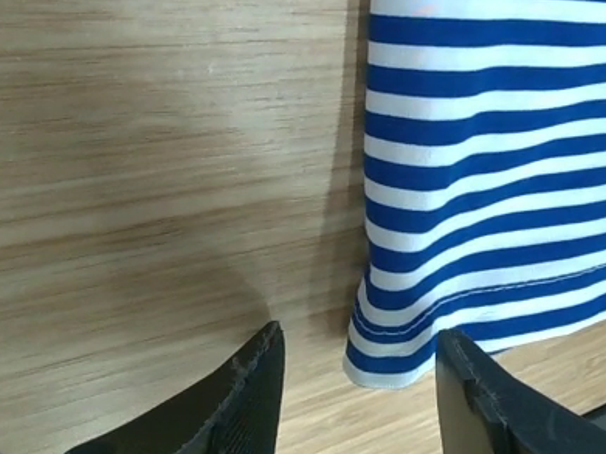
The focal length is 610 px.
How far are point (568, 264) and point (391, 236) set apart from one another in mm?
69

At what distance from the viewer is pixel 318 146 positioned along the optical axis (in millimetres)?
136

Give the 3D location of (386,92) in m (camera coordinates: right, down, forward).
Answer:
(0.018, -0.028, 0.129)

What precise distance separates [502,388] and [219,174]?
0.070 m

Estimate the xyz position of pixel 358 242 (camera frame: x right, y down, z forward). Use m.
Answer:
(0.014, 0.004, 0.153)

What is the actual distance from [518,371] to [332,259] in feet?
0.337

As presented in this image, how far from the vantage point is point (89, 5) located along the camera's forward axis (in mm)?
106

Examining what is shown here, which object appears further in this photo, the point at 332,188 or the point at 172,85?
the point at 332,188

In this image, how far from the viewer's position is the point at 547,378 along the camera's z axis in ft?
0.732

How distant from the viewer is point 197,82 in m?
0.118

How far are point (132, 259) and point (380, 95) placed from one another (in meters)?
0.061

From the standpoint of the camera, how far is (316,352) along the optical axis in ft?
0.530

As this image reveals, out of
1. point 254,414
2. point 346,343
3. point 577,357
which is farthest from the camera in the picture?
point 577,357

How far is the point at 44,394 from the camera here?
0.132m

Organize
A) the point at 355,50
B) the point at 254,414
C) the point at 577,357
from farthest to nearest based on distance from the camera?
the point at 577,357, the point at 355,50, the point at 254,414

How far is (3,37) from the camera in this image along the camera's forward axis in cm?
10.3

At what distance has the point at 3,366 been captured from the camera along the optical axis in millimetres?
125

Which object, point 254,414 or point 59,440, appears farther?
point 59,440

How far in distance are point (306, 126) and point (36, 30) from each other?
0.052m

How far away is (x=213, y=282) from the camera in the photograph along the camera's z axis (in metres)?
0.138

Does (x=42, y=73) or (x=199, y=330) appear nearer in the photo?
(x=42, y=73)

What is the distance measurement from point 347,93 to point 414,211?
30mm

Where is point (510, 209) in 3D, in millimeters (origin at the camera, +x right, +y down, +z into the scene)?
(55, -5, 156)
